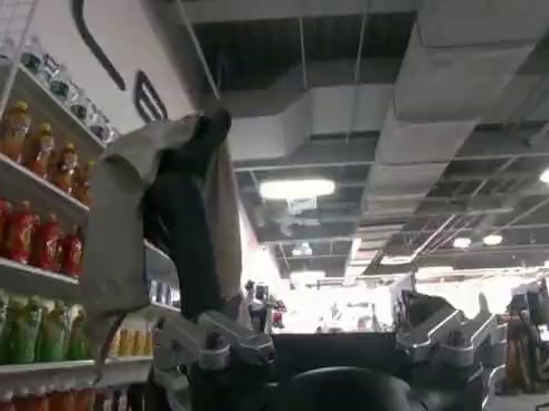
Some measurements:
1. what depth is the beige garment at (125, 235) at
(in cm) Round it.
Roughly 42 cm.
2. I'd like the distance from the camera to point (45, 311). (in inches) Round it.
I'd estimate 40 in.
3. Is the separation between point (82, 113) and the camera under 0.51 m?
No.
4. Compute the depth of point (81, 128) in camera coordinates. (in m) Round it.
Somewhere near 1.08 m.
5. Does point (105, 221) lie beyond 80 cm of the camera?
No.
